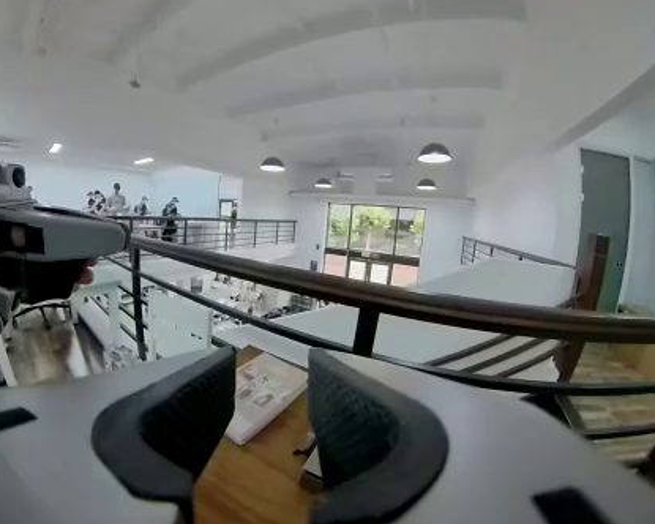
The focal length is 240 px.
(1) Which would the camera see as farther away: point (71, 336) or the booklet located at (265, 395)? Format: JSON
Solution: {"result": "point (71, 336)"}
(2) What is the depth value of point (149, 78) in m? Format: JSON
Solution: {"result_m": 2.90}
(3) Give me the range from the camera to point (119, 325). In m, please. Format: JSON
Solution: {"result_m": 1.18}
(4) How far is point (71, 336) from the booklet located at (265, 395) in m? Format: JSON
Solution: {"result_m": 2.40}
